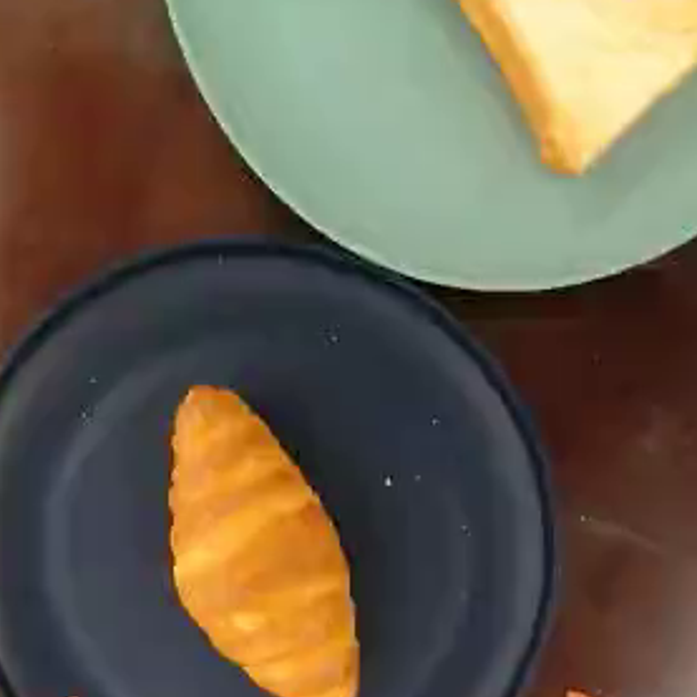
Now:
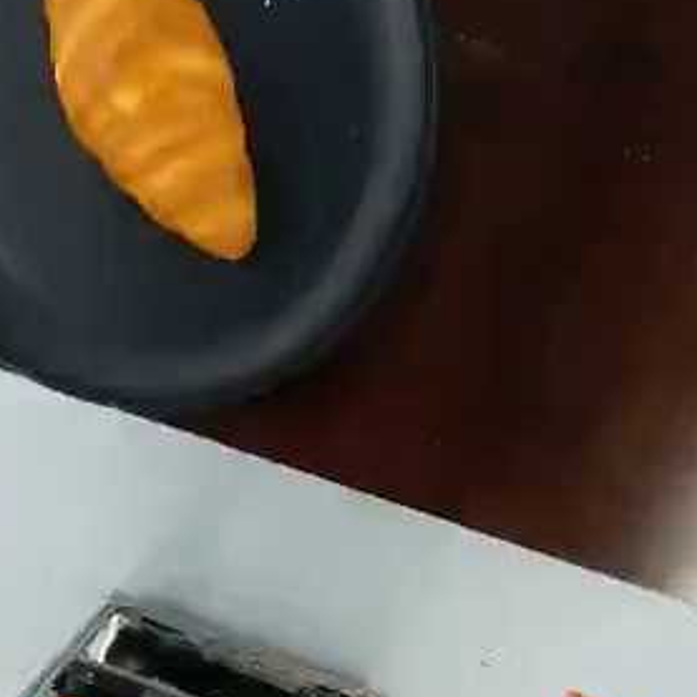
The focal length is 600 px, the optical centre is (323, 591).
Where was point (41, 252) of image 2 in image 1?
[139, 690]
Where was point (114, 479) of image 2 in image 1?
hidden
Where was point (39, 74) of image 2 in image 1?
[156, 538]
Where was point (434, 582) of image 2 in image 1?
out of view
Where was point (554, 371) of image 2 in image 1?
out of view
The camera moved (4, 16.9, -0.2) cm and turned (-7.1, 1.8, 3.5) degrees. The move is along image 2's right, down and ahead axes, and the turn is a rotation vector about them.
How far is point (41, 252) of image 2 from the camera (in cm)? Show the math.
In image 1: (139, 690)
Lens distortion: small
With the camera's turn undone = (139, 690) rotated by (7.1, -1.8, -3.5) degrees = (125, 627)
Parallax in y = 627 - 252 = 375 px
Pixels from centre = 627 - 591 = 36 px
Depth = (focal length * move down - pixels from centre * move ahead) / parallax = (600 * 16.9 - 36 * (-0.2)) / 375 = (10140 - (-7.2)) / 375 = 10147.2 / 375 = 27.1 cm
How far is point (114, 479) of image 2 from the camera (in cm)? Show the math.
In image 1: hidden, so can't triangulate
Depth: about 96.3 cm
